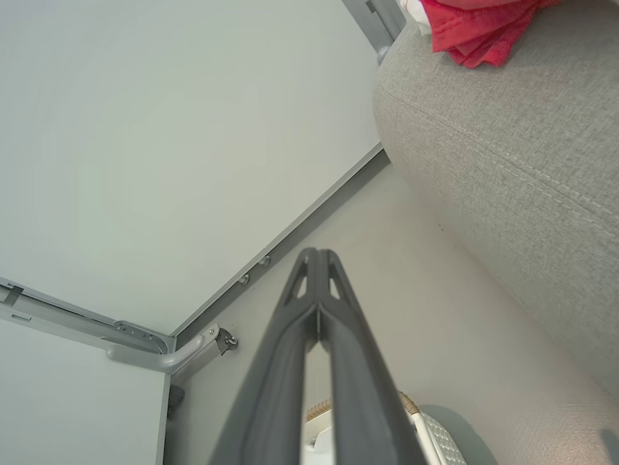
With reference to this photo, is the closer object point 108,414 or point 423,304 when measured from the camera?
point 423,304

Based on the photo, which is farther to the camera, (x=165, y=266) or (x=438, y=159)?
(x=165, y=266)

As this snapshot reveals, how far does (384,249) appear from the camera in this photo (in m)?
0.673

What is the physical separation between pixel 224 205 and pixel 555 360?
2.171ft

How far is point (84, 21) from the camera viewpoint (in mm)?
490

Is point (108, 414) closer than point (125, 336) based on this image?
Yes

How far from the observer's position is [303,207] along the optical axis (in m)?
0.804

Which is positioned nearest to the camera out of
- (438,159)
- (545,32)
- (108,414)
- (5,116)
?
(545,32)

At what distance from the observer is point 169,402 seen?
87.7cm

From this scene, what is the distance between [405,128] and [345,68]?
14.77 inches

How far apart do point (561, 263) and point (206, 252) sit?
0.755 meters

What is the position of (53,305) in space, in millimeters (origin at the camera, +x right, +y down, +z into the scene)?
(-660, 187, 794)

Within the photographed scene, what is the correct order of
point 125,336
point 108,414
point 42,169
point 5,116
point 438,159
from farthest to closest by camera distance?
1. point 125,336
2. point 108,414
3. point 42,169
4. point 5,116
5. point 438,159

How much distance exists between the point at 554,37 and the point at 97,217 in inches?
31.69

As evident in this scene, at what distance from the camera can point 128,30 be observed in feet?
1.681

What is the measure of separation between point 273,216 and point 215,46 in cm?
38.7

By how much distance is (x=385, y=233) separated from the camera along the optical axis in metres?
0.692

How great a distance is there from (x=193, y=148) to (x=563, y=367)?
2.310 feet

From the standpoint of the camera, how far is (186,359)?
2.762 ft

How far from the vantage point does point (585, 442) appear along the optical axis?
342 mm

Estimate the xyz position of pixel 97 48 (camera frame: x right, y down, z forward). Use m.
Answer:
(-0.357, -0.309, 0.516)

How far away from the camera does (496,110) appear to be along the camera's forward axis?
22.3 centimetres

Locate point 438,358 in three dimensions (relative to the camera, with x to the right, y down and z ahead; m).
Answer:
(0.200, 0.195, 0.495)
